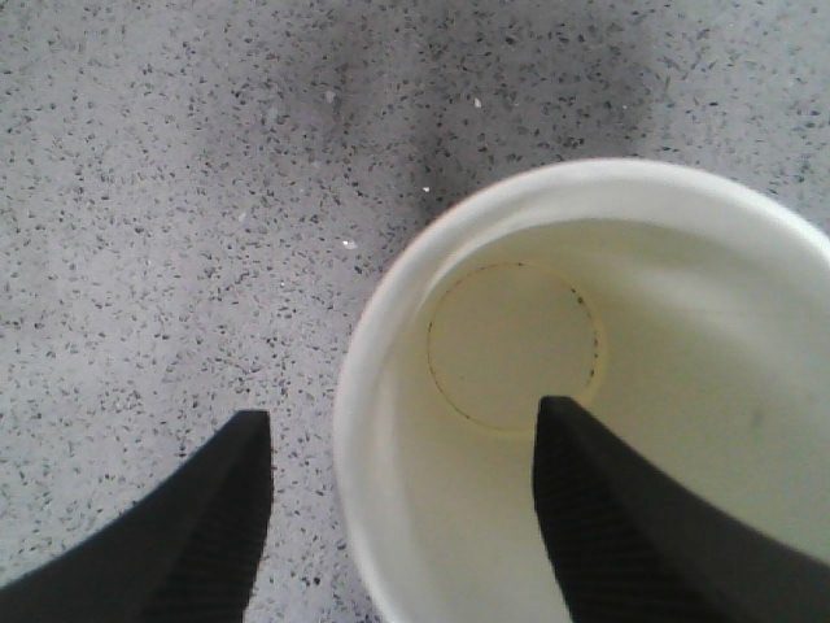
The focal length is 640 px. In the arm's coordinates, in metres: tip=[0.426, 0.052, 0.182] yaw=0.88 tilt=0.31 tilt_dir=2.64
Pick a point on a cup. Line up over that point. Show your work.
Cup: at (646, 291)
Spot straight below the gripper: (406, 404)
Error right in the picture ~ 0.060 m
Error up in the picture ~ 0.025 m
Picture right, in the arm's axes = (cos(yaw), sin(yaw)) = (cos(0.88), sin(0.88)) = (0.637, 0.771)
Picture up, in the arm's axes = (-sin(yaw), cos(yaw)) = (-0.771, 0.637)
Move = error right * picture right + error up * picture up = 0.060 * (0.637, 0.771) + 0.025 * (-0.771, 0.637) = (0.019, 0.062) m
Target = tip + move = (0.426, 0.052) + (0.019, 0.062) = (0.445, 0.114) m
Distance to move = sqrt(0.019**2 + 0.062**2) = 0.065 m
Already lined up (within 0.02 m)? 0.065 >= 0.02, so no
